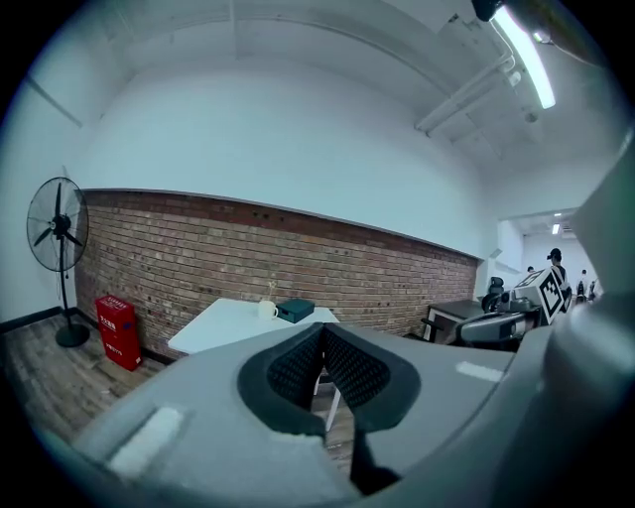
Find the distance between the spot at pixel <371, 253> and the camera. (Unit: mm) 1209 millimetres
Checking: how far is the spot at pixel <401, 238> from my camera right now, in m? 1.286 metres
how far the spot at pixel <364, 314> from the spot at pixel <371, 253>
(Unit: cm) 52.1 centimetres
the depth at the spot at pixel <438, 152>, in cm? 129.6 centimetres
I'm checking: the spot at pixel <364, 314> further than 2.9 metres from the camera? No
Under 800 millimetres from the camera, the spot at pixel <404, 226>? No
